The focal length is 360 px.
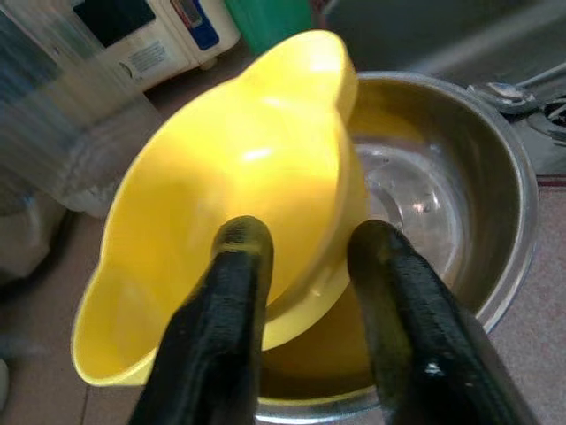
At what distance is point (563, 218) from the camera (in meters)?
0.134

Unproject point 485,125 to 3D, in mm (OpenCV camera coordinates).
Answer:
(77, -34, 135)

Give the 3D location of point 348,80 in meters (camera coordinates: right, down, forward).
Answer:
(0.024, -0.051, 0.133)

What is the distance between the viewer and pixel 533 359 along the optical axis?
0.116 meters

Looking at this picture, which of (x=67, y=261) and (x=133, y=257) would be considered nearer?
(x=133, y=257)

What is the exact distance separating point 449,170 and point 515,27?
37.0cm

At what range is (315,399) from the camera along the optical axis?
0.322ft

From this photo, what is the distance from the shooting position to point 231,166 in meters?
0.175

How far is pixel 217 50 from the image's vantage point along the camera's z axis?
0.928 feet

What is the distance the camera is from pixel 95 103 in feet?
0.708

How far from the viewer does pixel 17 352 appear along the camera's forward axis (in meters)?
0.211

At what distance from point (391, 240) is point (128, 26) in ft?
0.873

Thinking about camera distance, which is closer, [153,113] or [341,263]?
[341,263]

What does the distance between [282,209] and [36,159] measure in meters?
0.151

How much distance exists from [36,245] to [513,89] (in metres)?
0.438

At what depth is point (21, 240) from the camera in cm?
21.8

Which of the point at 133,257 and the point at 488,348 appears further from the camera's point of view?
the point at 133,257

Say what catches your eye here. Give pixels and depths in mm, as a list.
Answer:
- yellow bowl (240, 177): 175 mm
